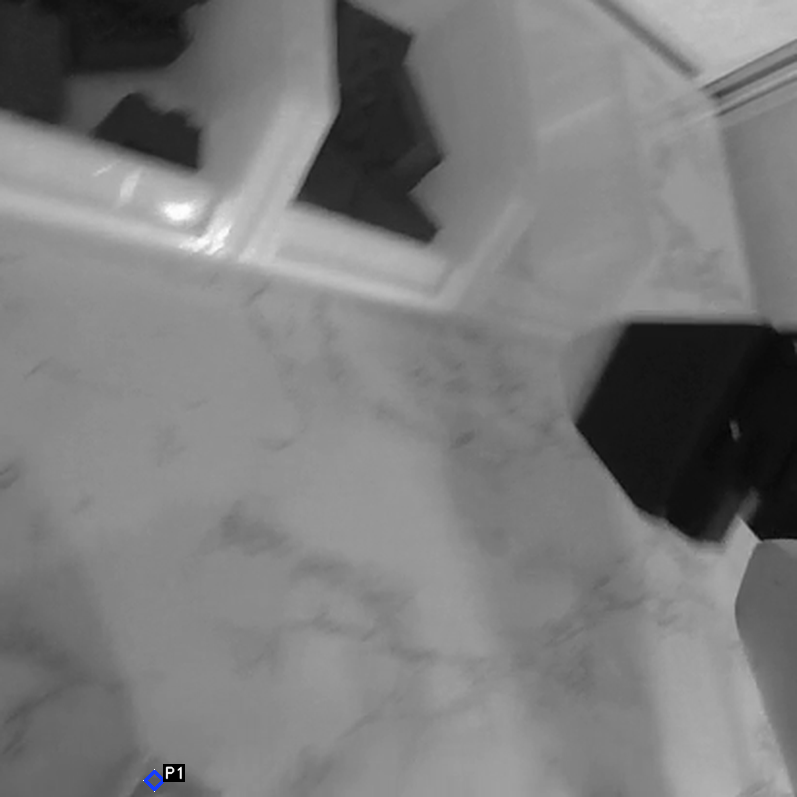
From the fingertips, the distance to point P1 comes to 17.7cm.
